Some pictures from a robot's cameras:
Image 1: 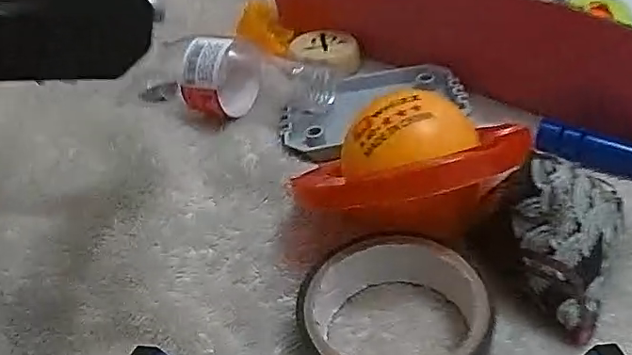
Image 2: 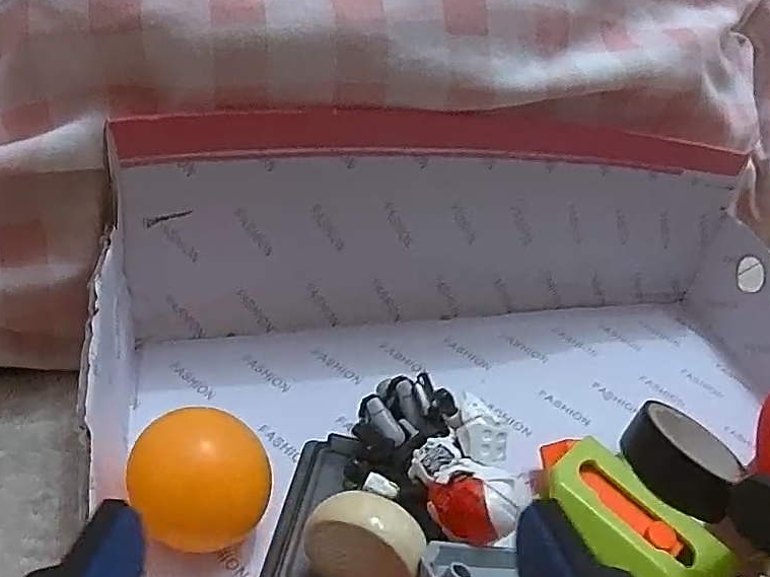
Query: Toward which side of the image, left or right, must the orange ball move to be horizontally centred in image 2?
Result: Right
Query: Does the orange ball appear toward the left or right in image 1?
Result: Right
